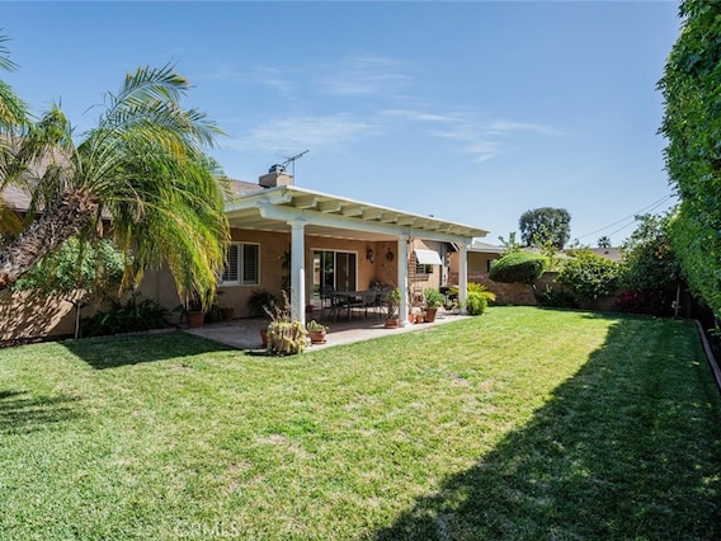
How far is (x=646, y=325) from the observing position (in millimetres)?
15422

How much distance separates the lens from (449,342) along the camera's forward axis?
37.4 ft

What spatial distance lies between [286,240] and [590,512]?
14.6m

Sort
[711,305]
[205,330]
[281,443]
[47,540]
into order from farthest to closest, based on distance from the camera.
1. [205,330]
2. [711,305]
3. [281,443]
4. [47,540]

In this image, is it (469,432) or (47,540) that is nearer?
(47,540)

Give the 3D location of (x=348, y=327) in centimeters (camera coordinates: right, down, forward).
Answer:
(-44, 199, 1389)

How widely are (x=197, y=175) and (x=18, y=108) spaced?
2728 millimetres

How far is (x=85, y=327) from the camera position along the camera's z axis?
447 inches

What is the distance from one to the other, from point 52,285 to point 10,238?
149 cm

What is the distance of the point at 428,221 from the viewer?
1438 cm

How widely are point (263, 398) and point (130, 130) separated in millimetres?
5101

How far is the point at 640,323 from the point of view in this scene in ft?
52.9

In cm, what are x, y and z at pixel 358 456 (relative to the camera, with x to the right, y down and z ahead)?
(-3, 214, 455)

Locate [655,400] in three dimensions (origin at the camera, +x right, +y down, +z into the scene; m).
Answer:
(4.82, 2.13, 6.70)

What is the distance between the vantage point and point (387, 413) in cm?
591

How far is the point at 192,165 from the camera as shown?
714 cm

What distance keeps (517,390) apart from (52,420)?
287 inches

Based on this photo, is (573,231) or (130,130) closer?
(130,130)

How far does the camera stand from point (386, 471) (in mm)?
4248

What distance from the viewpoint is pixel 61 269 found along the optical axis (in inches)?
395

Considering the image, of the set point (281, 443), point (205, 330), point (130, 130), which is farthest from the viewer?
point (205, 330)

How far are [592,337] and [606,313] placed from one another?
338 inches

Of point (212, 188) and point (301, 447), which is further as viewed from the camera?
point (212, 188)
